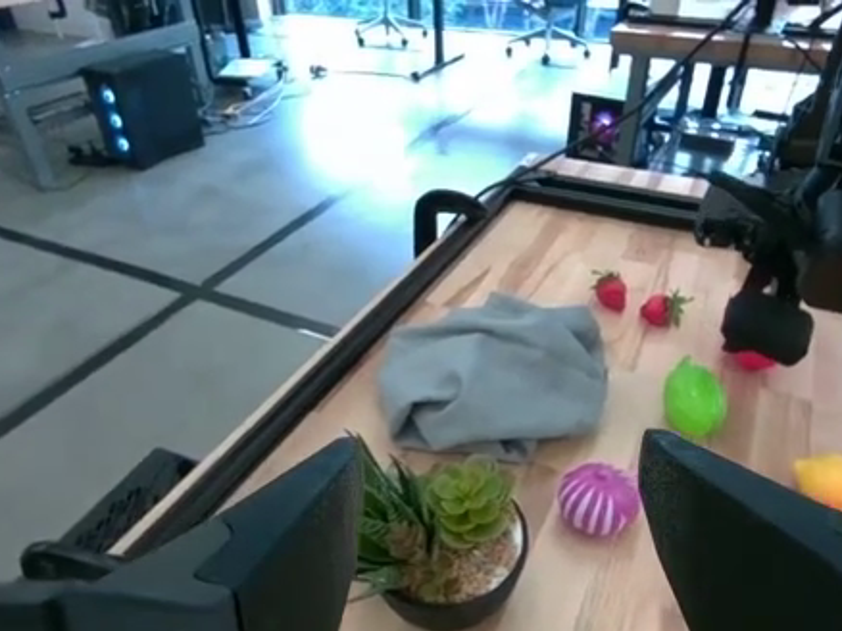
To group a napkin with the round green cabbage-like toy seen at 696,406, which side of the photo, left or right, should it be placed on?
Answer:
Right
If this photo were printed and then turned round through a full circle, which side would the round green cabbage-like toy seen at 696,406 be on, left or right?
Answer:
Right
